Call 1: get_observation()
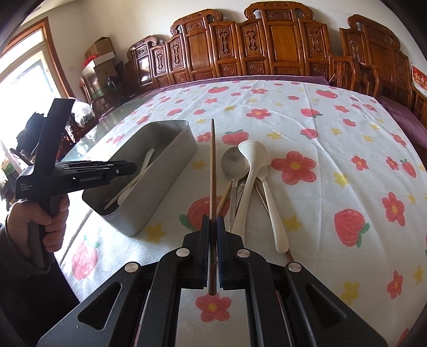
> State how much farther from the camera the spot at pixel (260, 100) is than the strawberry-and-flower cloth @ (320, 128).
13.4 centimeters
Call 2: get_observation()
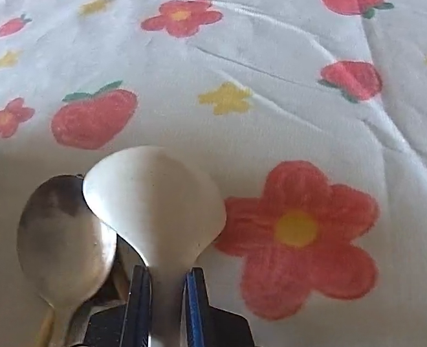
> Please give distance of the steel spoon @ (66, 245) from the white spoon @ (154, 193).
4.2 centimeters
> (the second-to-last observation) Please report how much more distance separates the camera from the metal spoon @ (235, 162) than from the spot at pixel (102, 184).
7.1 centimeters
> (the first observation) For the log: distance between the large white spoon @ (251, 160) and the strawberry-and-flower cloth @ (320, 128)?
19.0 centimeters
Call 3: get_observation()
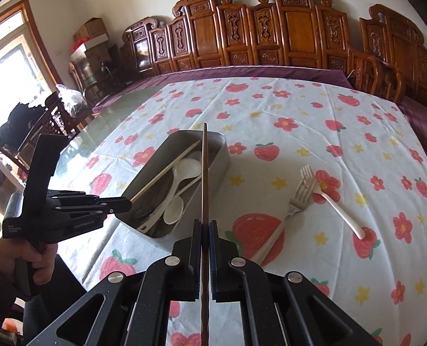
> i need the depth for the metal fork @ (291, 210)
24.6 centimeters
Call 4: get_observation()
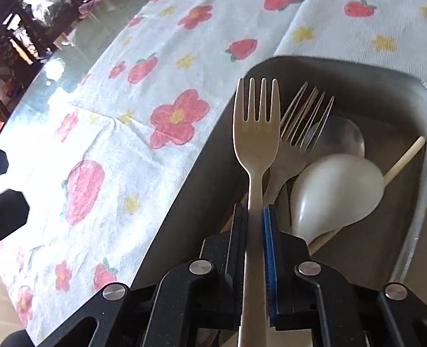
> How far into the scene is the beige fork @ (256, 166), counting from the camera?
13.9 centimeters
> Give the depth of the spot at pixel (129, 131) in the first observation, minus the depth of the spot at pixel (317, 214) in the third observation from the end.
31.6 centimeters
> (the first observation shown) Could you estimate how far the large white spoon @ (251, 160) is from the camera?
20.8 centimeters
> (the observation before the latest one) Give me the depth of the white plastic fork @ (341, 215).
21.5 centimeters
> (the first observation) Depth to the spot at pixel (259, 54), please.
92.2 centimeters
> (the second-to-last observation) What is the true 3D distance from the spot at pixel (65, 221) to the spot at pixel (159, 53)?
173.0 centimeters
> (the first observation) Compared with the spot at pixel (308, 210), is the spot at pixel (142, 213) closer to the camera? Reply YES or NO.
NO
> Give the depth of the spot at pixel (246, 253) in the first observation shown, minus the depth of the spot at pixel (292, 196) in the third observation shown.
-18.9 centimeters
